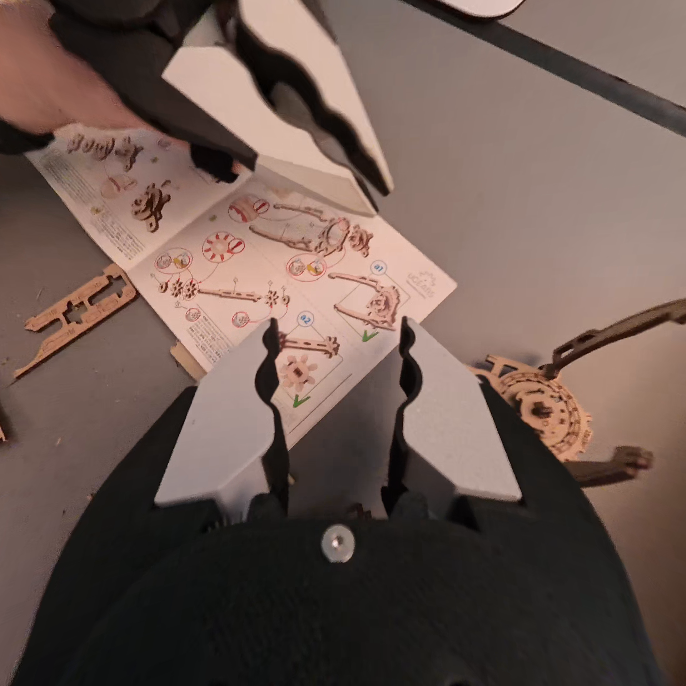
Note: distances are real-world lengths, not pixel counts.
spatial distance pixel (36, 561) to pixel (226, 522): 6.5 inches
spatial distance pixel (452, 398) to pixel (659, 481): 5.7 inches
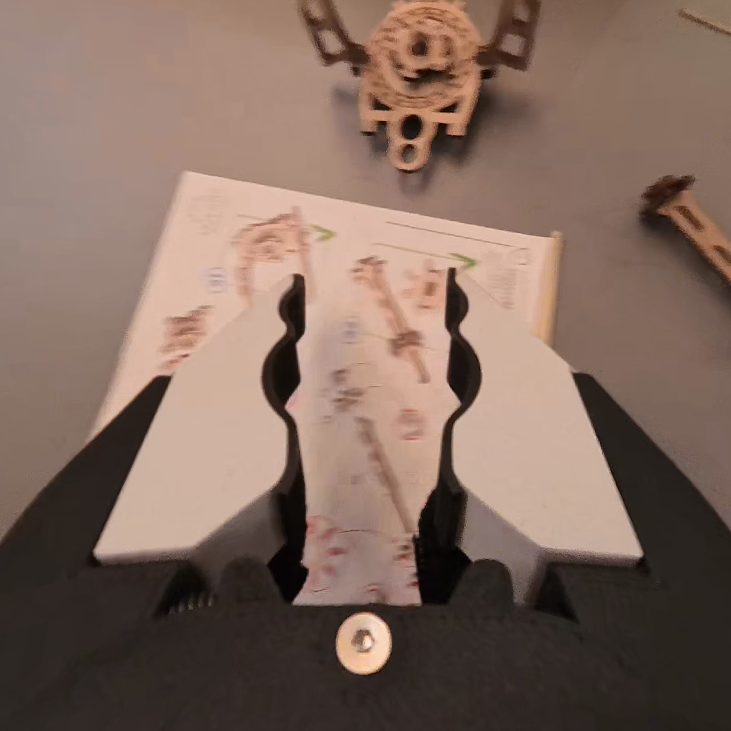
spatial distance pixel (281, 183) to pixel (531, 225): 3.8 inches
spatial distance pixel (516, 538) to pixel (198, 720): 1.7 inches
